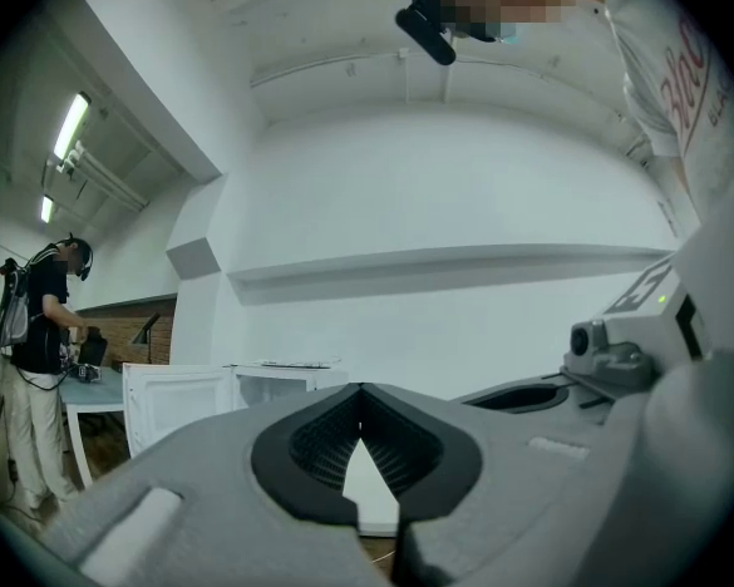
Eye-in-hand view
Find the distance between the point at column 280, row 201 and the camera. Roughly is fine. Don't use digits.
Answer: one hundred four centimetres
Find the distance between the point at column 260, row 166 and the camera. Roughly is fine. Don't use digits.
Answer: one hundred twenty centimetres
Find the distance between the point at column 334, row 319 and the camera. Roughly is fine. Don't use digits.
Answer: ninety-six centimetres
